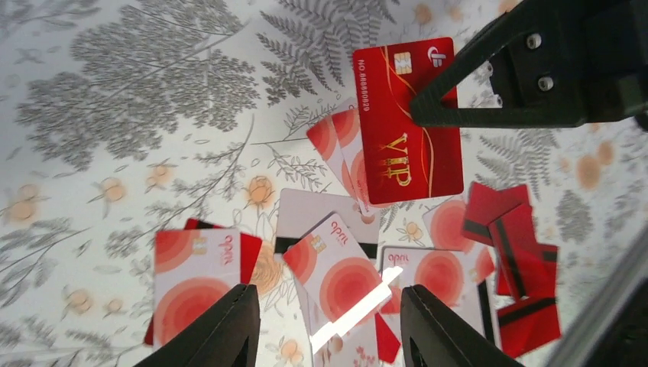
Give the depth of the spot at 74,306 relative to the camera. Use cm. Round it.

20 cm

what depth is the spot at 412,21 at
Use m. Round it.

0.30 m

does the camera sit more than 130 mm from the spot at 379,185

yes

